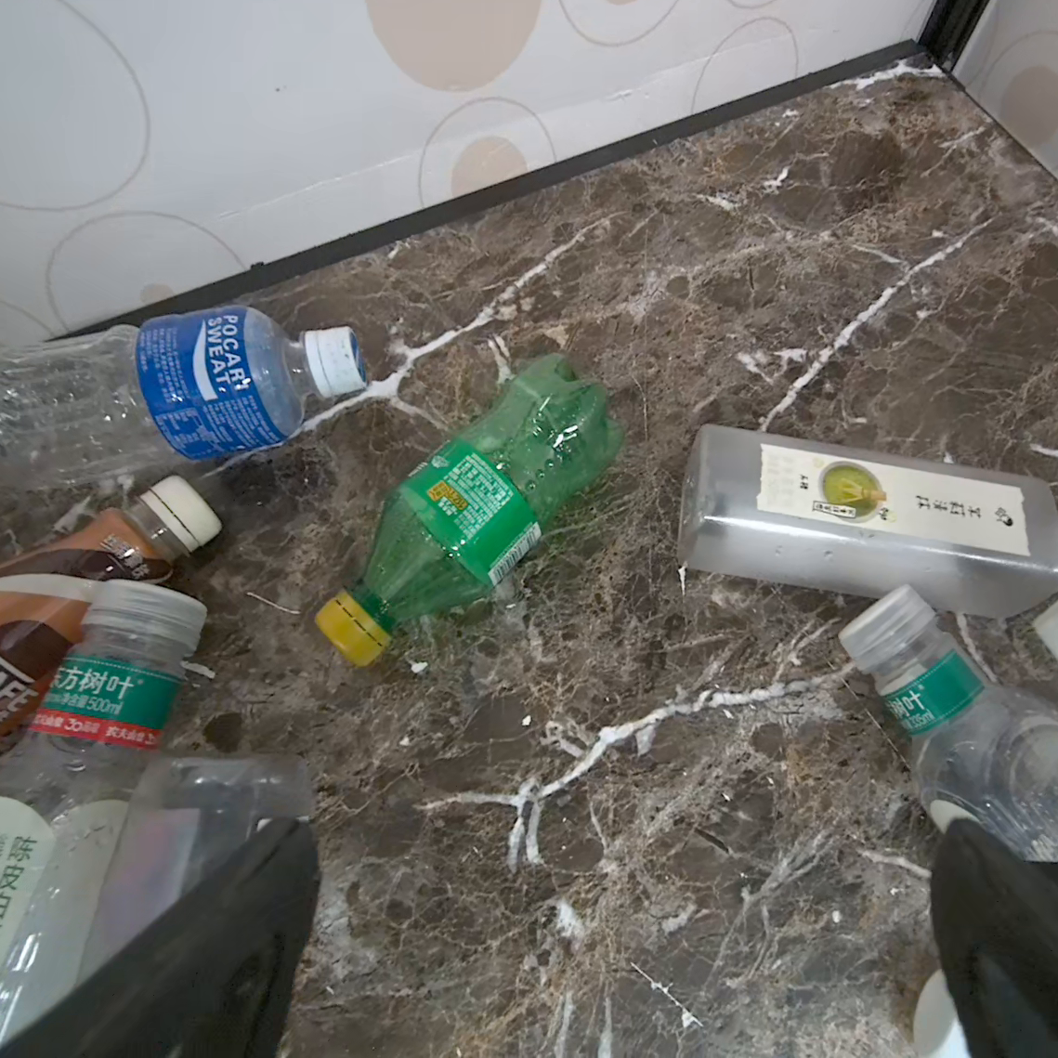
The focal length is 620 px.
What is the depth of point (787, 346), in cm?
38.6
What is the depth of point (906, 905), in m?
0.27
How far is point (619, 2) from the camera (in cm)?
40.1
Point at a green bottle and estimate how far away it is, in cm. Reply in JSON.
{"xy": [465, 514], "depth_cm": 26.4}
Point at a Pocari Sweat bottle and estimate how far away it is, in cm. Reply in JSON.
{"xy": [192, 386], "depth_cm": 27.9}
